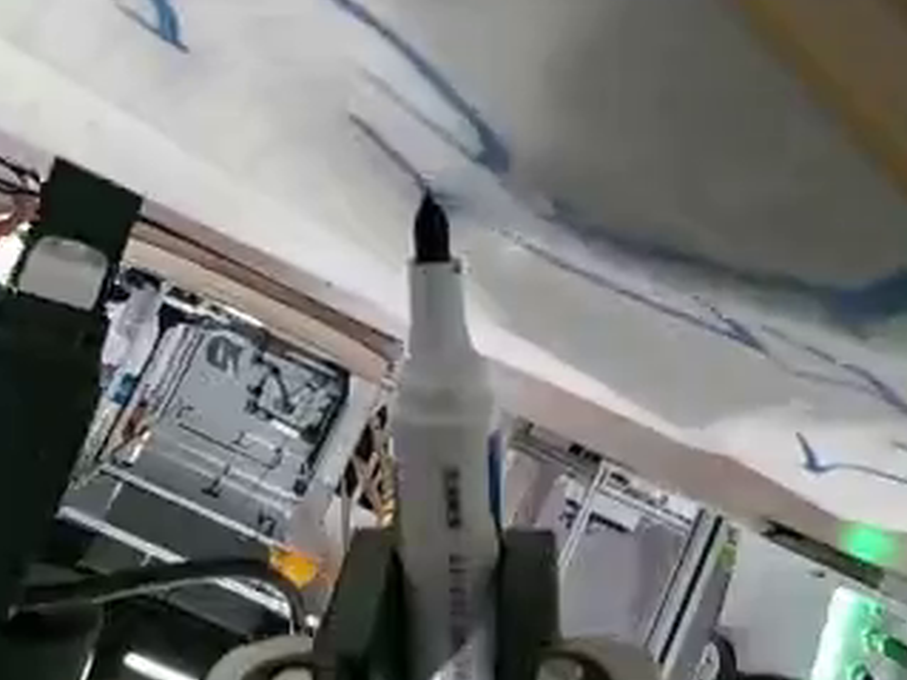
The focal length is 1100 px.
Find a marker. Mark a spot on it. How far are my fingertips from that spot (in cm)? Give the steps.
Where the fingertips would meet: at (460, 573), depth ≈ 15.6 cm
Marker: at (444, 396), depth ≈ 13.5 cm
Ahead = object depth − fingertip depth = 13.5 − 15.6 = -2.1 cm
Right of the fingertips ≈ -0.1 cm
Down from the fingertips ≈ -2.9 cm
Straight-line distance = √(ahead² + right² + down²) = √((-2.1)² + (-0.1)² + (-2.9)²) = 3.6 cm
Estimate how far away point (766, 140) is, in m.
0.07
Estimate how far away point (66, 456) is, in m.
0.23
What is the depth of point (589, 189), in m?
0.10
